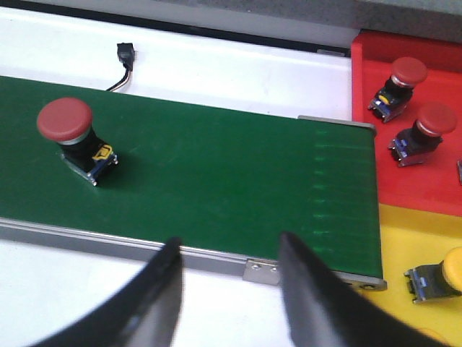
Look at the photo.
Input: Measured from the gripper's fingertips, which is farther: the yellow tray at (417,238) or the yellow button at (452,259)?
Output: The yellow tray
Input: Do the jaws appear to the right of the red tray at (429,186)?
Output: No
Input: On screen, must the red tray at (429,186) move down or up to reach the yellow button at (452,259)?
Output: Down
